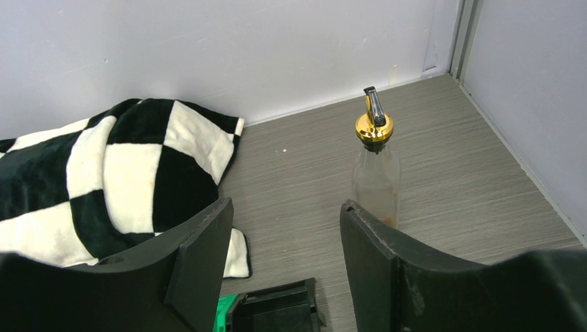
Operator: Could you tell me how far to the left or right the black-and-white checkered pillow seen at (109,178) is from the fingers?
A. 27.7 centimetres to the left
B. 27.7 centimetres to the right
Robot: A
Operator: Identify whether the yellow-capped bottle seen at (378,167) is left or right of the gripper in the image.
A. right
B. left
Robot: A
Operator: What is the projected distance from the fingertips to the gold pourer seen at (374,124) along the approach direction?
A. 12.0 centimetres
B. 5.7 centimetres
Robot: A
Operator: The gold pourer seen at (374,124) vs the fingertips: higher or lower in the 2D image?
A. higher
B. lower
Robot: A
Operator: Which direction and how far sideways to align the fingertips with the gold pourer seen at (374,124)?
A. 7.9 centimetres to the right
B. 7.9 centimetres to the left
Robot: A
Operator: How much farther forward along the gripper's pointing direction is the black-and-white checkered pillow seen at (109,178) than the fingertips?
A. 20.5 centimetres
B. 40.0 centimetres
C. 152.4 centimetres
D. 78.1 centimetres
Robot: A
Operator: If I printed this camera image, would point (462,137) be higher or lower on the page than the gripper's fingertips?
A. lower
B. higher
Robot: B
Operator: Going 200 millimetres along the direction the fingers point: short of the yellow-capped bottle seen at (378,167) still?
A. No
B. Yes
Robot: A
